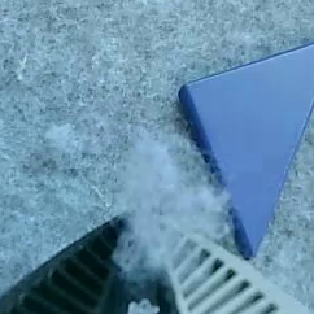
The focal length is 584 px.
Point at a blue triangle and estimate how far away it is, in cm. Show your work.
Location: (258, 120)
Edge pixels: (180, 106), (296, 149)
Span in the image = sqrt((296 - 180)^2 + (149 - 106)^2) = 124 px
Physical span: about 3.1 cm
Depth = focal length * physical span / span in the image = 584 * 3.1 / 124 = 14.6 cm
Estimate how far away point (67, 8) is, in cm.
15.4
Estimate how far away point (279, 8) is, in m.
0.16
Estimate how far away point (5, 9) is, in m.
0.15
